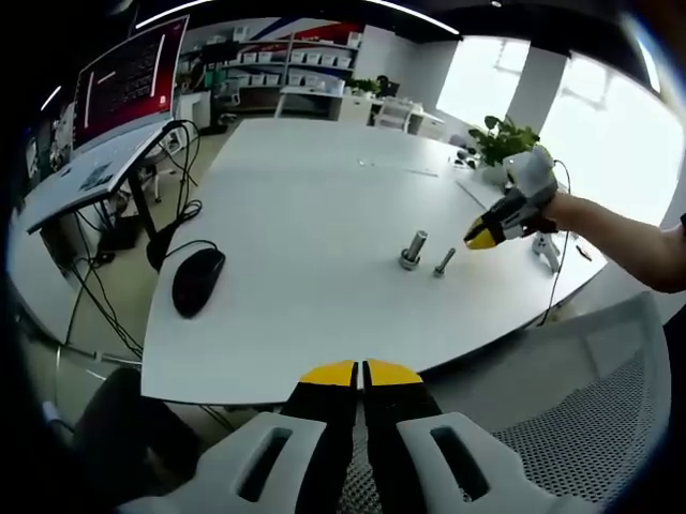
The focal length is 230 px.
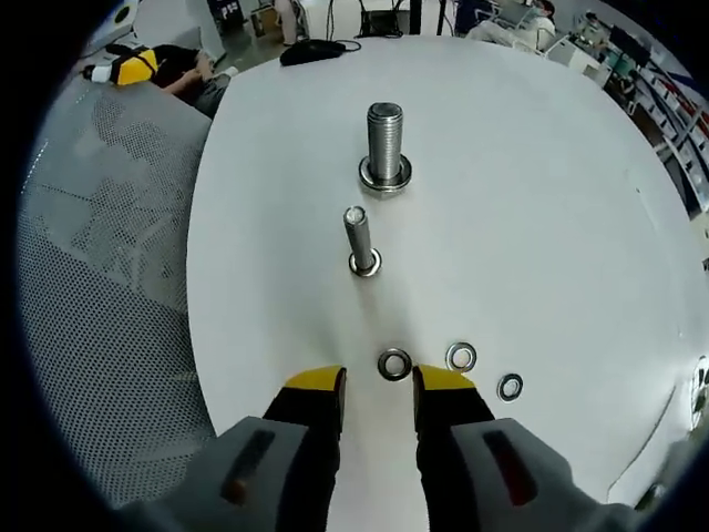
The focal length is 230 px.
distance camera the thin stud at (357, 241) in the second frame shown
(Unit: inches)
4.1in

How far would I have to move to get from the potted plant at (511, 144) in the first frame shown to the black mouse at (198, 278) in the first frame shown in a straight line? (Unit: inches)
47.6in

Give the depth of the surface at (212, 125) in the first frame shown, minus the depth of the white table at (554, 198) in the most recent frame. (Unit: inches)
115.1in

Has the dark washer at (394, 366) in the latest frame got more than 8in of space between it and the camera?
No

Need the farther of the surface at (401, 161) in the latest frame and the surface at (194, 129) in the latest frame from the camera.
The surface at (194, 129) in the latest frame

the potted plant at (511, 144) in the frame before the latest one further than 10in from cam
Yes

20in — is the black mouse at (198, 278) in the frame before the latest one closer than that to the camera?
Yes

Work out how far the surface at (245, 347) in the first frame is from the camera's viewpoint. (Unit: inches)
9.3in

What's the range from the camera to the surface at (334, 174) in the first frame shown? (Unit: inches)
22.9in

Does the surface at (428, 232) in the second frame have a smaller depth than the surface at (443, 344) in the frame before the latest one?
Yes

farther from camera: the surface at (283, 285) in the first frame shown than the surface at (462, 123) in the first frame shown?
No

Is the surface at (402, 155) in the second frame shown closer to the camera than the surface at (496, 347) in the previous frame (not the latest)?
Yes

